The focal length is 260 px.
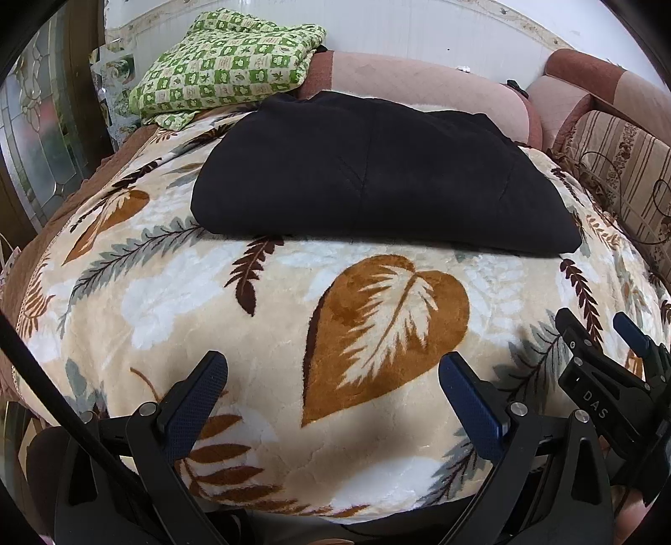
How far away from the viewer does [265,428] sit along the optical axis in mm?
135

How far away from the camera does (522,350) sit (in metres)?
0.165

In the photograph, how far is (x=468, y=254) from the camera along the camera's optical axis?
0.806 ft

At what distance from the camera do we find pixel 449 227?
21.5 centimetres

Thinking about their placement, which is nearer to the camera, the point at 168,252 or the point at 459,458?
the point at 459,458

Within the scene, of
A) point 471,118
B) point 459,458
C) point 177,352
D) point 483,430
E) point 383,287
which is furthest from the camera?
point 471,118

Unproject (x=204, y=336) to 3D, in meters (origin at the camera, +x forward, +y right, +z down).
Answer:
(0.166, -0.093, 0.041)

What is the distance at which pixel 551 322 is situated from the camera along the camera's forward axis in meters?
0.183

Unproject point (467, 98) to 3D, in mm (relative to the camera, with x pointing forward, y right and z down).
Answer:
(522, 375, -512)

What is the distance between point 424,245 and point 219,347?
0.207 meters

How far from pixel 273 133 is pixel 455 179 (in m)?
0.184

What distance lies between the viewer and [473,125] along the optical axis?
0.259 metres

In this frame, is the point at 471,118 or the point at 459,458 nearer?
the point at 459,458

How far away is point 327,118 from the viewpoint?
0.750ft

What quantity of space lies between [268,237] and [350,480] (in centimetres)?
21.5

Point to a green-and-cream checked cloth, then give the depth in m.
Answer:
[226, 71], 0.419 m

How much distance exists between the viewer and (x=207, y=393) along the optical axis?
0.087 meters

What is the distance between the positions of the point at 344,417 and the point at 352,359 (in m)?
0.040
